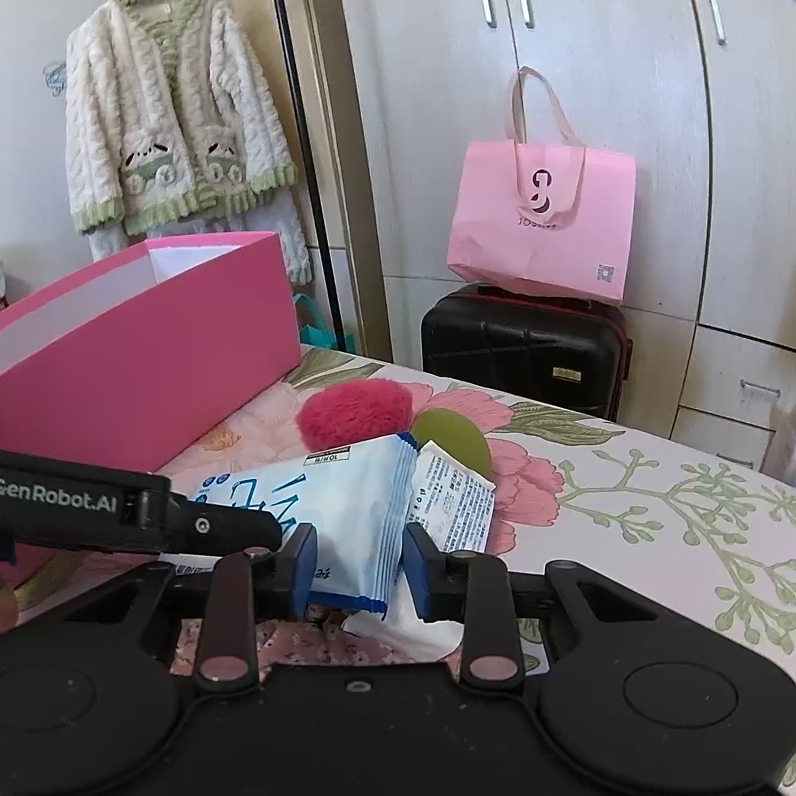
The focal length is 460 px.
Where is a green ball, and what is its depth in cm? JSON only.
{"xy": [454, 432], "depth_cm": 21.3}
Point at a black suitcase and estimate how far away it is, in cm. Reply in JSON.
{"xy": [563, 352], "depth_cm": 65.0}
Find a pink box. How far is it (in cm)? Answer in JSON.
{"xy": [120, 363], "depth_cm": 23.5}
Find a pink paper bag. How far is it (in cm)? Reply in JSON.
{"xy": [542, 222], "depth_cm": 64.1}
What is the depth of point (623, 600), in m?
0.071
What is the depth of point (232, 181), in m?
0.956
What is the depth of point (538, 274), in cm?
66.5
